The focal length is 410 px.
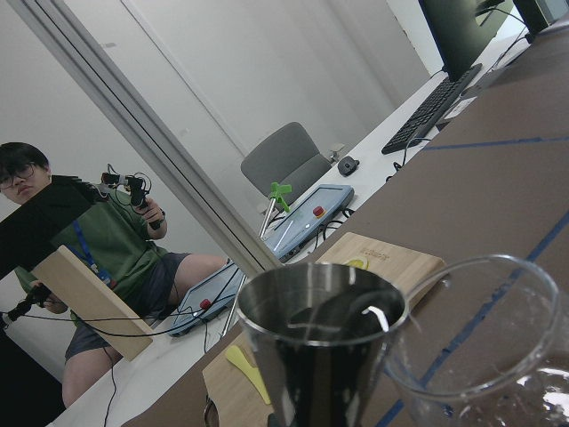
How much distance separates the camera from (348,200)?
1.125 metres

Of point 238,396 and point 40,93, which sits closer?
point 238,396

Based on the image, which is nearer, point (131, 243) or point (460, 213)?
point (460, 213)

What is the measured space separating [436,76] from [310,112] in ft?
4.224

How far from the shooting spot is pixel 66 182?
1.171m

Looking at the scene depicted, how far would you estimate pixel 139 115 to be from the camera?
0.631m

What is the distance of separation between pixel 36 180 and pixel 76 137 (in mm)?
909

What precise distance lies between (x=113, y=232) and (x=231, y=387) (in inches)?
49.06

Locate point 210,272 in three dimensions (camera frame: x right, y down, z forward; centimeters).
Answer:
(-27.1, 20.6, 150.0)

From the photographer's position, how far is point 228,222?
2.262ft

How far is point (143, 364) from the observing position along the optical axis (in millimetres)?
1182

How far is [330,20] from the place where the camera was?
2512mm

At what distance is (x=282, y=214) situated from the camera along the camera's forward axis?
4.545 ft

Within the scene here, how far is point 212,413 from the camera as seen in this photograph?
56.3 cm

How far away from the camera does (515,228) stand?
47.0cm

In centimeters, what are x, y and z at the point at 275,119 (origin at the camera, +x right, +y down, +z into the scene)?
(-6.4, -63.8, 274.1)

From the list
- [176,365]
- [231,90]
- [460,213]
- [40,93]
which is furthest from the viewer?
[231,90]

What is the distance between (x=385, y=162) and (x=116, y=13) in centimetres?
197.0

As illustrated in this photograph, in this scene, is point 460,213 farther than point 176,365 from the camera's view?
No

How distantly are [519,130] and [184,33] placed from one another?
231.0 cm

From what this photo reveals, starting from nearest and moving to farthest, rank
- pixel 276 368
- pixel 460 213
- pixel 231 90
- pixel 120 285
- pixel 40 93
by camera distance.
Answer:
pixel 276 368 → pixel 460 213 → pixel 120 285 → pixel 40 93 → pixel 231 90

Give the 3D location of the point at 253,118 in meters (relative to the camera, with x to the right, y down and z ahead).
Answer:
(-0.202, -0.632, 2.690)

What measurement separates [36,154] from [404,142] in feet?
4.389
